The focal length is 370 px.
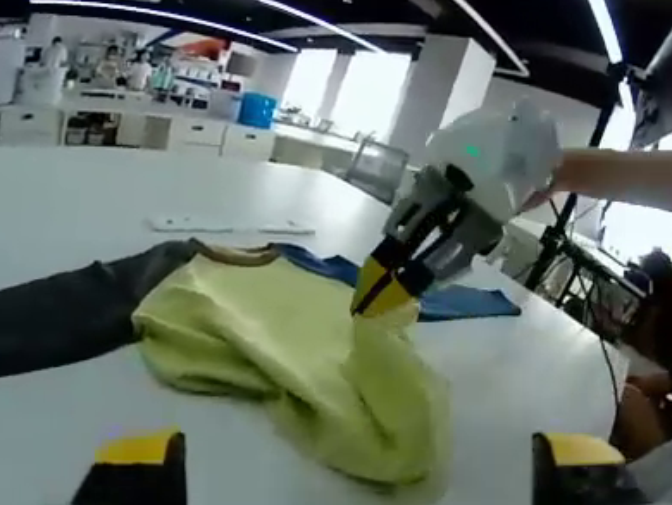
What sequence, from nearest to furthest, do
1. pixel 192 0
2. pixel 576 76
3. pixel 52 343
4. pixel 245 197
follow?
pixel 52 343 < pixel 245 197 < pixel 576 76 < pixel 192 0

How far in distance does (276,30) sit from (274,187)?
22.137 ft

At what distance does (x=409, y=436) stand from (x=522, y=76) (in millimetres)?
5684

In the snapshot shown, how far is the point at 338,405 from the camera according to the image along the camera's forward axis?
0.789 ft

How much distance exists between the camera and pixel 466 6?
9.697 ft

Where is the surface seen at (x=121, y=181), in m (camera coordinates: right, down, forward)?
(-0.431, -0.150, 0.628)

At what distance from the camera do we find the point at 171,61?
4.851 meters

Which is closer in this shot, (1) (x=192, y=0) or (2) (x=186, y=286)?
(2) (x=186, y=286)

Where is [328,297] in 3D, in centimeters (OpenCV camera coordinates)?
(-1.0, 5.5, 44.2)

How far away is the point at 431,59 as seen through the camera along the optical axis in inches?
163.25

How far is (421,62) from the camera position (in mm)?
4259

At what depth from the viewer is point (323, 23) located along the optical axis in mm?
4922

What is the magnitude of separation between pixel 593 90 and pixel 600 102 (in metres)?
0.193

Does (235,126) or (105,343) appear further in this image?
(235,126)

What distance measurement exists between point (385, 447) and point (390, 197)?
9.473 ft

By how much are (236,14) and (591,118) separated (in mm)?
6129

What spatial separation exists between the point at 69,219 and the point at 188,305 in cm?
29.2

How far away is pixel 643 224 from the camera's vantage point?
2620 mm

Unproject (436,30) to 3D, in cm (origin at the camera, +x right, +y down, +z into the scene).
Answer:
(129.1, -303.2, 408.7)

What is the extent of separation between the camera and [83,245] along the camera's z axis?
379mm

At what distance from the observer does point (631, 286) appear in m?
0.642

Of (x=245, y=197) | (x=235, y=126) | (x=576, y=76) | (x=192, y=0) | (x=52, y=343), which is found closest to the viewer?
(x=52, y=343)

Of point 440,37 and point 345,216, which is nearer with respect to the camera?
point 345,216
